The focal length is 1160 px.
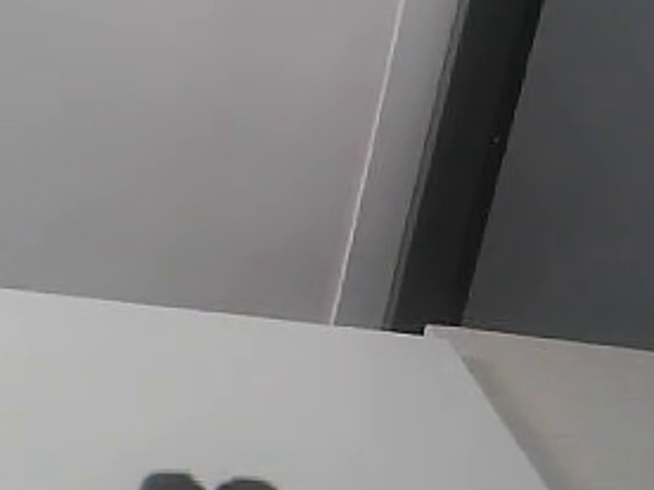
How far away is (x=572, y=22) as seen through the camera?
110.8 centimetres

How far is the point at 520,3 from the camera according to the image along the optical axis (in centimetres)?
113.0

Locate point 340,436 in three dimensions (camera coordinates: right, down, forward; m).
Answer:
(0.007, 0.107, 0.656)

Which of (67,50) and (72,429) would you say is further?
(67,50)

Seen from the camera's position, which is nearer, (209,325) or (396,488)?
(396,488)

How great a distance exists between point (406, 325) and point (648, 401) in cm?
48.6

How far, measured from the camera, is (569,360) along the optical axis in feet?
2.744

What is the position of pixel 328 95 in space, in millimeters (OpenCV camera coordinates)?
(1, -150, 1176)

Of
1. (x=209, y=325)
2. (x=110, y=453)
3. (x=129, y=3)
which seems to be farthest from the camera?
(x=129, y=3)

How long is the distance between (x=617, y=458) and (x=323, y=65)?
57.8cm

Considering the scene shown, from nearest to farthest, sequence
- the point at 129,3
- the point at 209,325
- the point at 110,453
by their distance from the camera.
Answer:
the point at 110,453 < the point at 209,325 < the point at 129,3

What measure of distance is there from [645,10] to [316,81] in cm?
30.8

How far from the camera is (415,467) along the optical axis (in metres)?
0.637

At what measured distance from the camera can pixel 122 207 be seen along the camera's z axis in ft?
3.806

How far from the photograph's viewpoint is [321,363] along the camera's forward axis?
2.469ft

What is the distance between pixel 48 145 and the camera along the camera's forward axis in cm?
111.6

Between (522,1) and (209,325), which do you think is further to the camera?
(522,1)

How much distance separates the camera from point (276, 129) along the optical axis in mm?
1174

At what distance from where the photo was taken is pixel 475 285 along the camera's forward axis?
1.205 meters

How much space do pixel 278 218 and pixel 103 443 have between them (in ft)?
2.048

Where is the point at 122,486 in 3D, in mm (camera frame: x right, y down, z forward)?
(-100, 119, 566)

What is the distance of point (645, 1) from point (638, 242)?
226 mm

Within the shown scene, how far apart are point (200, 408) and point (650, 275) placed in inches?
24.79
